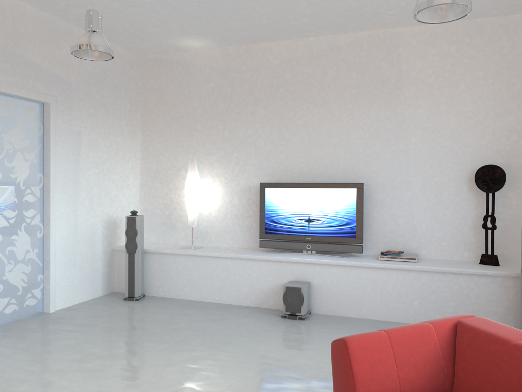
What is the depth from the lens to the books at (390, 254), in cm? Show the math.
Edge pixels: (380, 253), (400, 255)
Real size across the view: about 23.8 cm
Apparent size = sqrt((400 - 380)^2 + (255 - 253)^2) = 20 px
Focal length: about 450 px
Depth = focal length * real size / apparent size = 450 * 23.8 / 20 = 535.5 cm
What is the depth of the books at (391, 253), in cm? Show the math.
Edge pixels: (380, 253), (401, 252)
Real size across the view: about 25.2 cm
Apparent size = sqrt((401 - 380)^2 + (253 - 252)^2) = 21 px
Depth = focal length * real size / apparent size = 450 * 25.2 / 21 = 540.0 cm
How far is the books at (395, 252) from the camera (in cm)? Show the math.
Edge pixels: (385, 251), (403, 253)
Real size across the view: about 22.4 cm
Apparent size = sqrt((403 - 385)^2 + (253 - 251)^2) = 18 px
Depth = focal length * real size / apparent size = 450 * 22.4 / 18 = 560.0 cm
